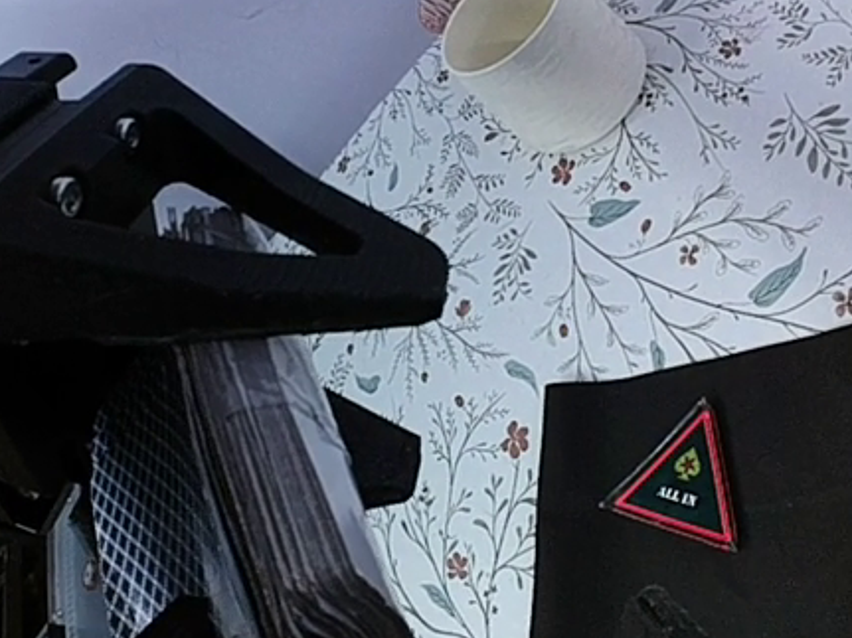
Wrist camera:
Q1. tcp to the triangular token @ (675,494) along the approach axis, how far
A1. 14.3 cm

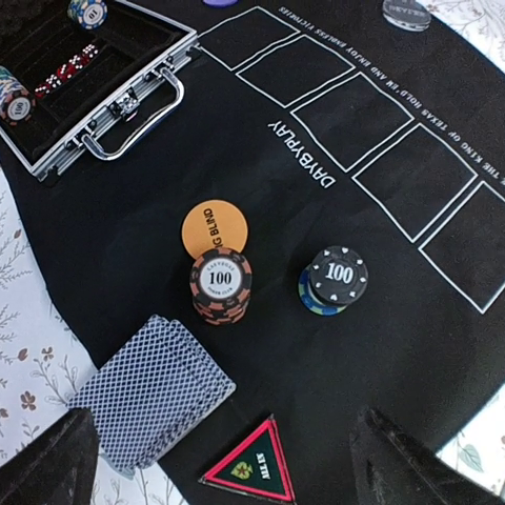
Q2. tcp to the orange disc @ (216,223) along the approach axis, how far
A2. 18.4 cm

